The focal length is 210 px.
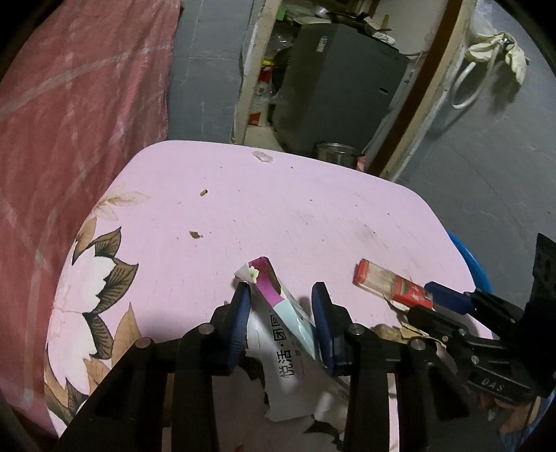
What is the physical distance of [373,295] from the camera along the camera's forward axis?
15.2cm

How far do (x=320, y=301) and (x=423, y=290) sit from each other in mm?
118

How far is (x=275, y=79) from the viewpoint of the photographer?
48.11 inches

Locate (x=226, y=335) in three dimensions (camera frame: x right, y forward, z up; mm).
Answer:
(-20, 74, -39)

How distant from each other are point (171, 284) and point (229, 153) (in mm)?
165

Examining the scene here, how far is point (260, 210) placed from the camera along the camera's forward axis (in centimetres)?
18.0

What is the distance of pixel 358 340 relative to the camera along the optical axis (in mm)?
68

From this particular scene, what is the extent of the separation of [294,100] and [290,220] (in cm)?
114.0

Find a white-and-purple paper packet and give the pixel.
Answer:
(278, 330)

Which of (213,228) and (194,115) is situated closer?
(213,228)

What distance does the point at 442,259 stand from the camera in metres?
0.211

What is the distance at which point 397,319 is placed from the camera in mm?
141

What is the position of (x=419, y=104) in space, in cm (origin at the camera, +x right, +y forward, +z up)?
(59.3, 62.2, 54.3)

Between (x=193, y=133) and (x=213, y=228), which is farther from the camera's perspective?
(x=193, y=133)

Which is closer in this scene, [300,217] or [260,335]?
[260,335]

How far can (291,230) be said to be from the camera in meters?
0.175

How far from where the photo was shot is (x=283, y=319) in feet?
0.295

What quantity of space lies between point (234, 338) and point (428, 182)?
1.029m
